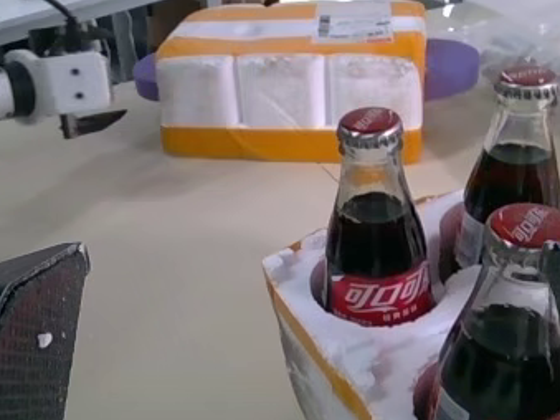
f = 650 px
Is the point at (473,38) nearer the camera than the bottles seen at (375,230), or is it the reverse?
The bottles seen at (375,230).

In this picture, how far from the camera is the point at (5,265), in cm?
8.1 centimetres.

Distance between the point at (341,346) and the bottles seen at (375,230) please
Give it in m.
0.053 metres.

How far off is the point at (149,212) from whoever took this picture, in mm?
573 millimetres.

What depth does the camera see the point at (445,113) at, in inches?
26.4 inches.

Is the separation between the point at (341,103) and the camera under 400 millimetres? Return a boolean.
False

